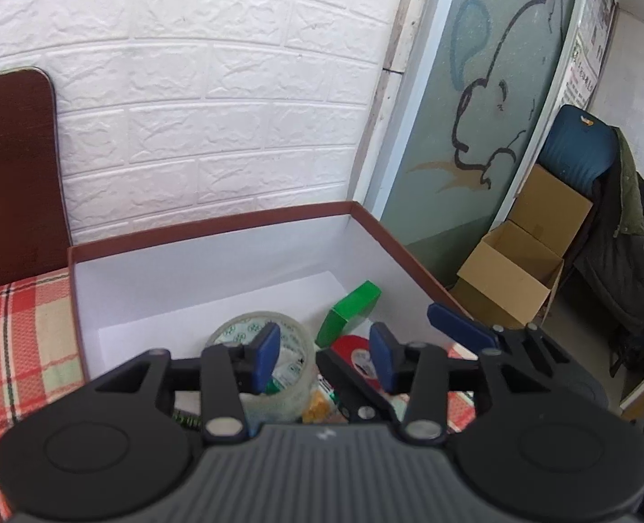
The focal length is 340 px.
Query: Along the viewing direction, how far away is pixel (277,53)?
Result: 382 mm
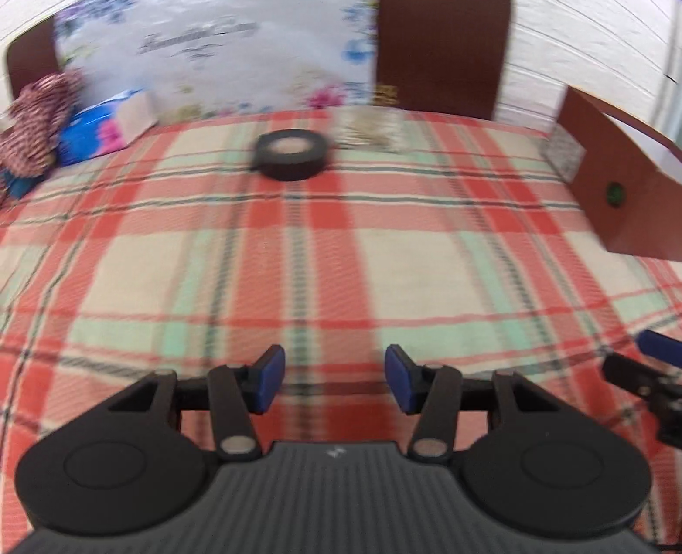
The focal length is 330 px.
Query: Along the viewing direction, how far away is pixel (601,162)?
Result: 243 mm
